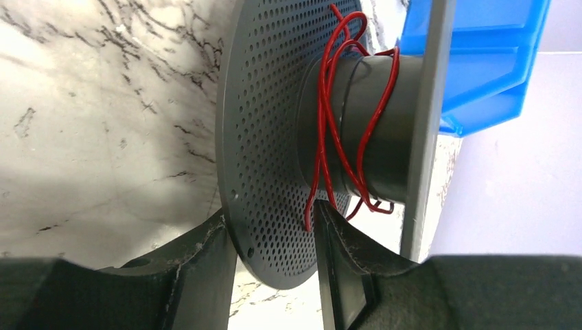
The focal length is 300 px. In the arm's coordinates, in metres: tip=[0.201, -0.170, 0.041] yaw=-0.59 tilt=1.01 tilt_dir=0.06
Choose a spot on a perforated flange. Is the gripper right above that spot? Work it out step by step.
Perforated flange: at (281, 27)
Spot straight below the gripper: (278, 205)
Gap right in the image ≈ 0.008 m
Gap up in the image ≈ 0.082 m
Image right, in the arm's axes = (cos(yaw), sin(yaw)) = (cos(-0.59), sin(-0.59)) = (0.831, -0.556)
Image up, in the arm's axes = (-sin(yaw), cos(yaw)) = (0.556, 0.831)
Move = gap right × image right + gap up × image up = 0.008 × (0.831, -0.556) + 0.082 × (0.556, 0.831) = (0.052, 0.064) m
New position = tip + move = (0.201, -0.170) + (0.052, 0.064) = (0.253, -0.106) m
Distance to move = √(0.052² + 0.064²) = 0.082 m
Lined up (within 0.02 m)? 0.082 ≥ 0.02, so no
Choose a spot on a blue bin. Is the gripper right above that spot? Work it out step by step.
Blue bin: at (497, 25)
Spot straight below the gripper: (278, 205)
Gap right in the image ≈ 0.219 m
Gap up in the image ≈ 0.099 m
Image right, in the arm's axes = (cos(yaw), sin(yaw)) = (cos(-0.59), sin(-0.59)) = (0.831, -0.556)
Image up, in the arm's axes = (-sin(yaw), cos(yaw)) = (0.556, 0.831)
Move = gap right × image right + gap up × image up = 0.219 × (0.831, -0.556) + 0.099 × (0.556, 0.831) = (0.237, -0.039) m
New position = tip + move = (0.201, -0.170) + (0.237, -0.039) = (0.438, -0.209) m
Distance to move = √(0.237² + (-0.039)²) = 0.240 m
Lined up (within 0.02 m)? 0.240 ≥ 0.02, so no
